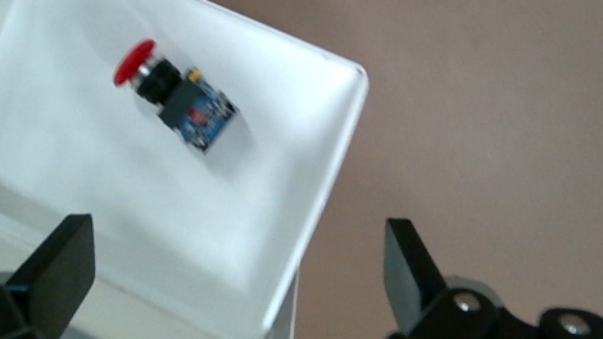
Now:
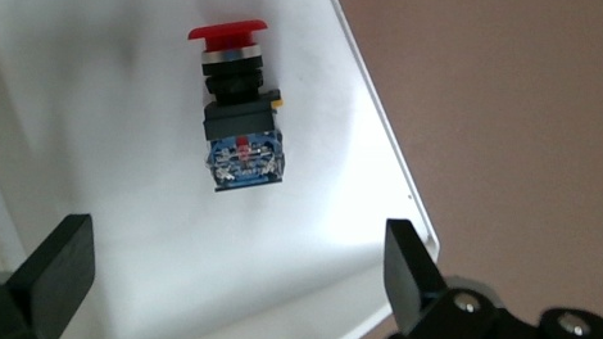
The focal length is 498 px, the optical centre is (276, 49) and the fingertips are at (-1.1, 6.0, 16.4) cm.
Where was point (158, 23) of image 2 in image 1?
[99, 94]
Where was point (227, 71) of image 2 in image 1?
[150, 82]
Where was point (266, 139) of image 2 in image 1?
[203, 98]
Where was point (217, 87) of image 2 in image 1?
[154, 96]
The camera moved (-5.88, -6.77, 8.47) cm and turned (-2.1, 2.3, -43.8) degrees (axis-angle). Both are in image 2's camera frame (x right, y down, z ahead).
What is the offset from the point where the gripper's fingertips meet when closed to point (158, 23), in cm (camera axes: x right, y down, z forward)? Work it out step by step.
Same point in image 1: (99, 94)
Lens distortion: small
Without the rotation = (99, 94) rotated by (2.1, -2.3, 43.8) degrees = (103, -67)
Disparity in y = -67 - 23 = -90 px
Pixels from centre = -67 - 49 = -116 px
Depth = (focal length × move down - pixels from centre × move ahead) / disparity = (498 × (-6.77) - (-116) × 8.47) / (-90) = (-3371.46 - (-982.52)) / (-90) = -2388.94 / (-90) = 26.5 cm
Right of the camera = (x - centre x) × depth / focal length = (158 - 276) × 26.5 / 498 = -6.3 cm
Down from the camera = (y - centre y) × depth / focal length = (23 - 49) × 26.5 / 498 = -1.4 cm
From the fingertips = (right, down, depth) - fingertips = (-6.3, -1.4, 26.5) - (-1.1, 6.0, 16.4) = (-5.2, -7.4, 10.1) cm
Is that point where the fingertips would close? no
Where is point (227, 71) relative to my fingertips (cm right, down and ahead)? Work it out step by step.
Same point in image 1: (150, 82)
Lens distortion: small
Without the rotation = (150, 82) rotated by (2.1, -2.3, 43.8) degrees = (149, -39)
Disparity in y = -39 - 71 = -110 px
Pixels from centre = -39 - 49 = -88 px
Depth = (focal length × move down - pixels from centre × move ahead) / disparity = (498 × (-6.77) - (-88) × 8.47) / (-110) = (-3371.46 - (-745.36)) / (-110) = -2626.1 / (-110) = 23.9 cm
Right of the camera = (x - centre x) × depth / focal length = (227 - 276) × 23.9 / 498 = -2.4 cm
Down from the camera = (y - centre y) × depth / focal length = (71 - 49) × 23.9 / 498 = 1.1 cm
From the fingertips = (right, down, depth) - fingertips = (-2.4, 1.1, 23.9) - (-1.1, 6.0, 16.4) = (-1.3, -4.9, 7.5) cm
Is that point where the fingertips would close? no
